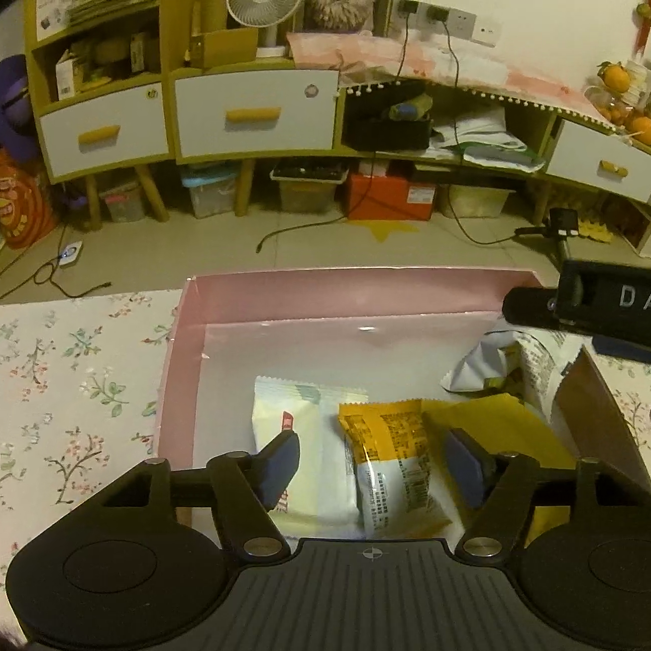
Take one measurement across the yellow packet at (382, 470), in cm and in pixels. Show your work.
True size ≈ 3.8 cm
Edges: (356, 477), (429, 460)
Apparent size = √((429 - 356)² + (477 - 460)²) = 75 px
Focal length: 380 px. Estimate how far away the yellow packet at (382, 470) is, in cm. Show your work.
Depth = focal length × true size / apparent size = 380 × 3.8 / 75 = 19.3 cm
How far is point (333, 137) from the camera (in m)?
0.778
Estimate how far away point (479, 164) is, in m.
0.834
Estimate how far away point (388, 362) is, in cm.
25.7
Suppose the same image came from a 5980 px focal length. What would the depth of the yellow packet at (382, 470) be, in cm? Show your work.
Depth = focal length × true size / apparent size = 5980 × 3.8 / 75 = 303.0 cm
